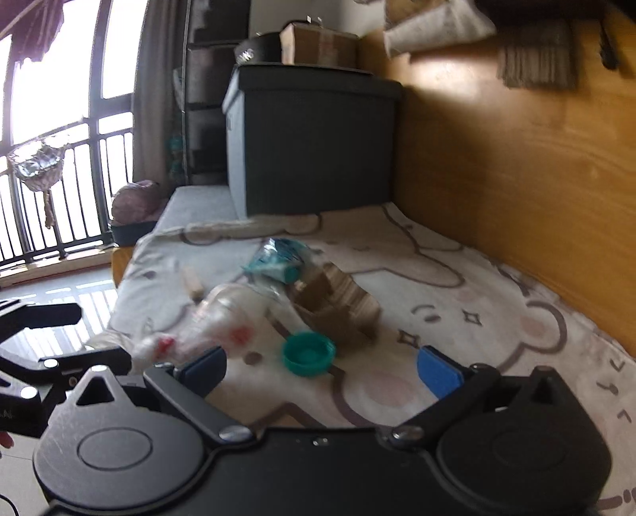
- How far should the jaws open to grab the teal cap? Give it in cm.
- 5.1 centimeters
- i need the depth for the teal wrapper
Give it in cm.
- 38.6 centimeters
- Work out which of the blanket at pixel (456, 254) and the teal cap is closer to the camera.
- The teal cap
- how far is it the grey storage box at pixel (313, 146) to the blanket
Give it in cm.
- 35.8 centimeters
